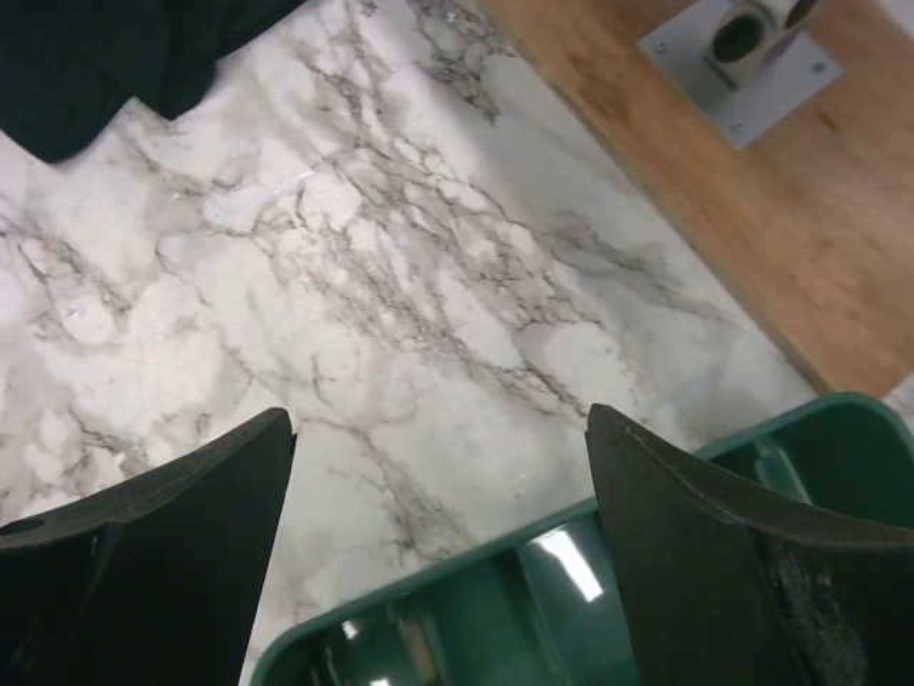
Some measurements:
Operator: One statement says the black fabric garment at <74, 56> is right of the image centre; another says it is left. Which should be accepted, the first or the second?
Robot: the second
Operator: Would shoving the wooden board at <801, 217> leftward bring it closer to the middle of the picture?
Robot: yes
